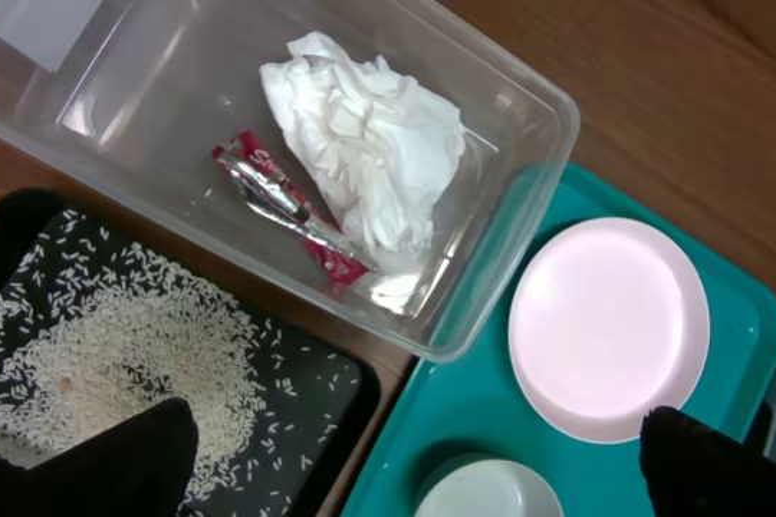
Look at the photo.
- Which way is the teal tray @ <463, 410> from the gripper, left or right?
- Right.
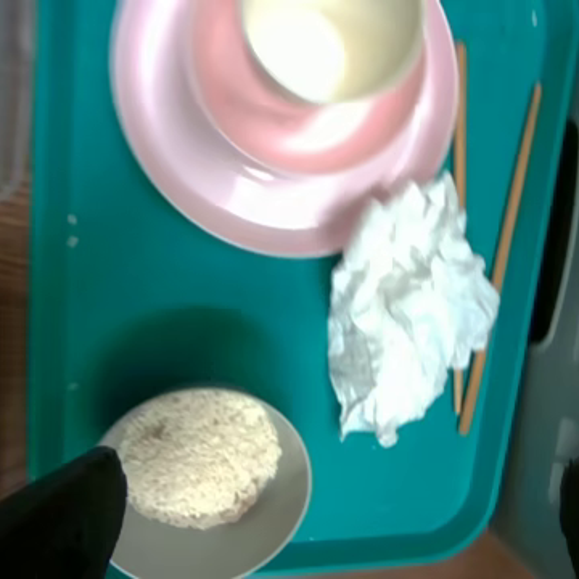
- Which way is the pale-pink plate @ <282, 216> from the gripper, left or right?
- Left.
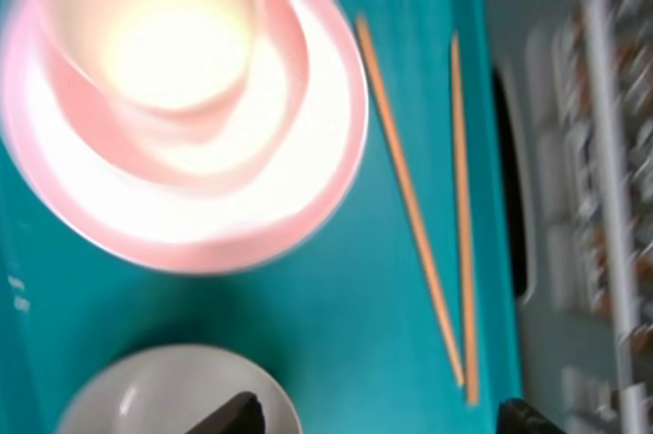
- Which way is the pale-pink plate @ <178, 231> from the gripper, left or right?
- Left.
